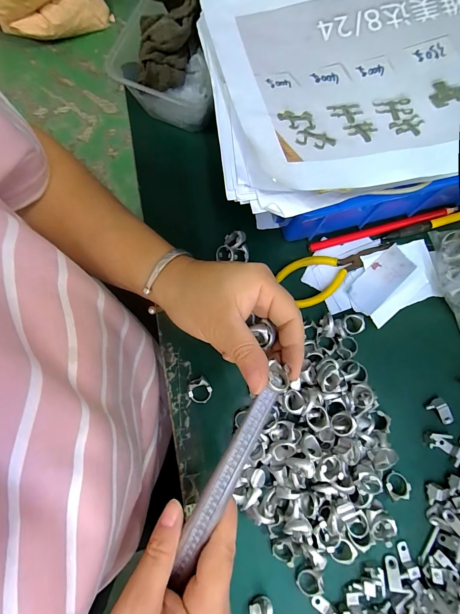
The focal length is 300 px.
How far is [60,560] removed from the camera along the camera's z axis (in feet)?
0.552

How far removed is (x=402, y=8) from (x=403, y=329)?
0.891 feet

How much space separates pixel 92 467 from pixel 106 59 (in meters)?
1.683

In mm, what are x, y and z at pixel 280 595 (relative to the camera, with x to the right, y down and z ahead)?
(43, 246, 266)

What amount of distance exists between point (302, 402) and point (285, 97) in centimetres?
24.4

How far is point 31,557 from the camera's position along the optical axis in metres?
0.158

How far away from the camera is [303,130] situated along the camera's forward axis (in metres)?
0.212

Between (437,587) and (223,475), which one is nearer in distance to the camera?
(223,475)

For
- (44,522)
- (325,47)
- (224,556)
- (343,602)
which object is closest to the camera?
(44,522)

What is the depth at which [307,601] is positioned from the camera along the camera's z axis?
0.867ft

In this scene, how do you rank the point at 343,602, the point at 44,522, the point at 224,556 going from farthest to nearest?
the point at 343,602 > the point at 224,556 > the point at 44,522

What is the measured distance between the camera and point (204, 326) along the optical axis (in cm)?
20.0

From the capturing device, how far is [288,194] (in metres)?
0.219

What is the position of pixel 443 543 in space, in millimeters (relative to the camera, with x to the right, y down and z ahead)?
(186, 204, 266)

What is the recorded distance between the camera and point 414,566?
262 mm

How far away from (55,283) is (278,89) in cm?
20.8

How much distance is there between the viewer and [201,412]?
288mm

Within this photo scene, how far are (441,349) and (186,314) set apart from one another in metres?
0.262

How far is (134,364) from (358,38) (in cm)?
32.6

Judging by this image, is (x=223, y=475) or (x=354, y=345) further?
(x=354, y=345)

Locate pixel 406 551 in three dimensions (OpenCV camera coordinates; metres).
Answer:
(0.156, 0.214, 0.270)

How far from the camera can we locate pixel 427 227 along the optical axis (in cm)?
31.0

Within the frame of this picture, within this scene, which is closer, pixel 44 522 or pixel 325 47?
pixel 44 522
